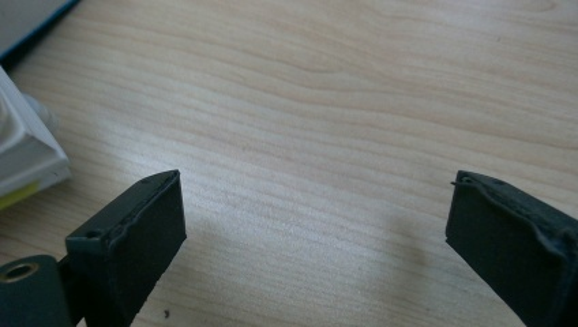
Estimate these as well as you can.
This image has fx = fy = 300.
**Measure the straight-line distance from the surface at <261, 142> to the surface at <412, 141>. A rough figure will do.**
About 65mm.

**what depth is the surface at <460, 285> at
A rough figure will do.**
Estimated at 105mm.

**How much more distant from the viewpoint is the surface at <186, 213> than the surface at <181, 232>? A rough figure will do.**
26mm behind.

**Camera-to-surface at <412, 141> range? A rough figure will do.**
That's 128mm.

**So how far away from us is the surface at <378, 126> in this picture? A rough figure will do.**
About 130mm.

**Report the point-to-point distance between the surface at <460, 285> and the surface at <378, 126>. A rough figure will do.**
~69mm

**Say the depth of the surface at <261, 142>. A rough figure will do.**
Depth: 124mm.

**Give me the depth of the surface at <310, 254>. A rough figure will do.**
It's 107mm away.

